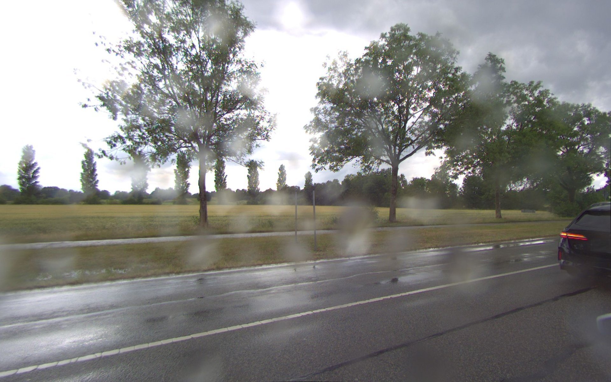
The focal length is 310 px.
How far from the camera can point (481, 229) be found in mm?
16446

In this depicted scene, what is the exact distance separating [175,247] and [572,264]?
9.81 metres

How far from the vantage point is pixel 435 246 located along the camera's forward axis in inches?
419

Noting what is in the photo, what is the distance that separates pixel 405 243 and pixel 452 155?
2050 cm

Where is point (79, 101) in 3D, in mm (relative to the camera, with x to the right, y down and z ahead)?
(-9719, -3773, 13327)

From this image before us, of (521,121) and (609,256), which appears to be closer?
(609,256)

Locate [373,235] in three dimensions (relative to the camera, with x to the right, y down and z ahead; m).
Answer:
(2.89, 1.79, 13.80)

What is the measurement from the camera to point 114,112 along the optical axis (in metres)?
12.0

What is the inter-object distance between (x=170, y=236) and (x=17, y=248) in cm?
497

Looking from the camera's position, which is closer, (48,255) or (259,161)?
(48,255)

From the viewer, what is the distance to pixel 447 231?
51.5 feet

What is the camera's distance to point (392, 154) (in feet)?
75.5

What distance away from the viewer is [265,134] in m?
17.8

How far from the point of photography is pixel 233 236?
41.5ft

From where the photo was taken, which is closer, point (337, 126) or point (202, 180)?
point (202, 180)

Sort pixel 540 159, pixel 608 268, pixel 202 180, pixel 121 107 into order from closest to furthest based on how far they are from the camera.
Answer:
pixel 608 268, pixel 121 107, pixel 202 180, pixel 540 159

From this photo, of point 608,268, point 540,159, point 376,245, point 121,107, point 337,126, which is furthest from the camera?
point 540,159

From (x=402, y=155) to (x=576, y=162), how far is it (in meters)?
22.4

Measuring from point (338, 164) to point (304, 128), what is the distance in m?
3.68

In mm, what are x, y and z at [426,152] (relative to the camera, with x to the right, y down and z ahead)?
(7061, -2294, 18559)

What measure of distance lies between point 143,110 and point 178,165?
5.32 meters

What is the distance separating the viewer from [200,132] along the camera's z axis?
16.7 meters

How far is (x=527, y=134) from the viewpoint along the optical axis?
82.2 ft
